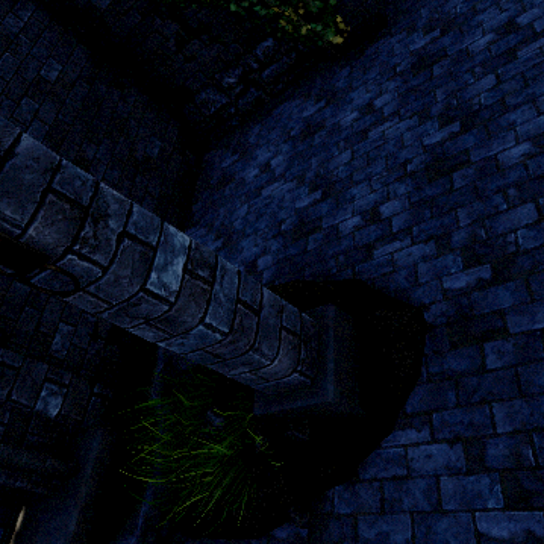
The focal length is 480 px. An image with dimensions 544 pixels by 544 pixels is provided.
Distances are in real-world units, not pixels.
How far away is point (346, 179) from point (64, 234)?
10.6 feet

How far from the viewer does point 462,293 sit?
3.35 m

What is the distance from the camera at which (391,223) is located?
13.5 feet

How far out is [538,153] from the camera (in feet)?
11.2

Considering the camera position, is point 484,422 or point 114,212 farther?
point 484,422

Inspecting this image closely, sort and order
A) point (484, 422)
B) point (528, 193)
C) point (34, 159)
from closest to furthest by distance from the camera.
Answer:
point (34, 159), point (484, 422), point (528, 193)

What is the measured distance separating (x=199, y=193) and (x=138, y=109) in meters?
1.43

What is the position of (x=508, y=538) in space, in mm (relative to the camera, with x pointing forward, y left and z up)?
(2564, -1211, -1347)

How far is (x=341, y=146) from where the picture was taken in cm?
512

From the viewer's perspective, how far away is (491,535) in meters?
2.62

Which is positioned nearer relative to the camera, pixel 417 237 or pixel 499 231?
pixel 499 231

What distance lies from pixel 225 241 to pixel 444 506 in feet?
12.4

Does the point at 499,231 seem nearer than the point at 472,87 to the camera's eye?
Yes

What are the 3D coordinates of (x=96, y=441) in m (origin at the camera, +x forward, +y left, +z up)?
(4.54, 1.58, -1.50)

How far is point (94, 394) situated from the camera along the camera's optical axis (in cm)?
498

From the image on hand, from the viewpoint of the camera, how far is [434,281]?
11.7 ft

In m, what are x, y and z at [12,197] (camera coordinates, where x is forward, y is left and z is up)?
(2.03, 1.08, 0.32)

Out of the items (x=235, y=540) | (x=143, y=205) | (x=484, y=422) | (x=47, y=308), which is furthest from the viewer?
(x=143, y=205)

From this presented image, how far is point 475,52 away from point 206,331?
369 centimetres

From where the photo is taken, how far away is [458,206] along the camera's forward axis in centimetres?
371

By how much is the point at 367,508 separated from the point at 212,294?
169 centimetres

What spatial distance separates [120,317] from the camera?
2628mm

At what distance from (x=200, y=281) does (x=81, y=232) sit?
27.8 inches
